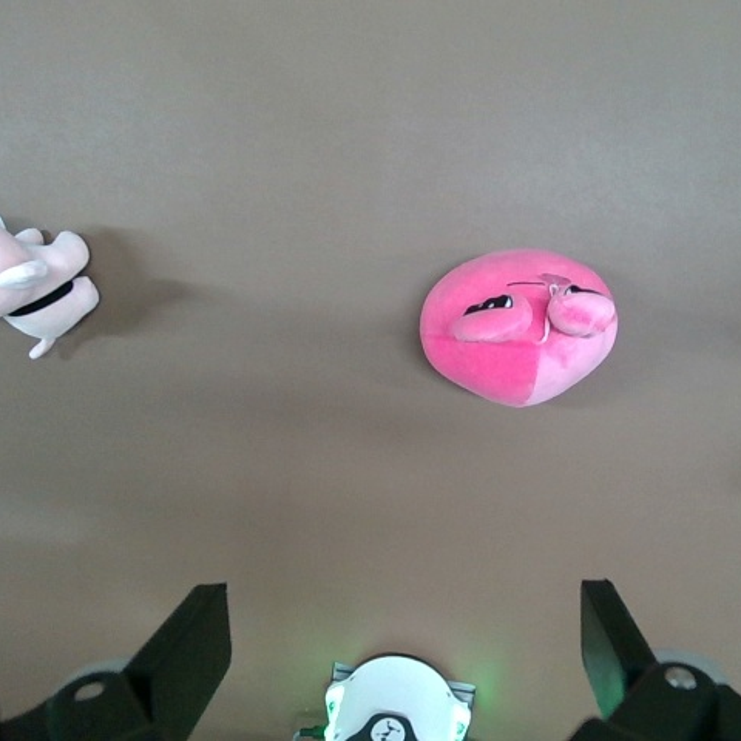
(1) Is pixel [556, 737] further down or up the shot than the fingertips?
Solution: down
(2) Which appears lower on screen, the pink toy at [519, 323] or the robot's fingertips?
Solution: the robot's fingertips
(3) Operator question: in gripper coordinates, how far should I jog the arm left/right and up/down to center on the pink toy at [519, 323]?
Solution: 7.2 cm right, 6.3 cm up
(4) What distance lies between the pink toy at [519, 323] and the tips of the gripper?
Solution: around 32.9 cm
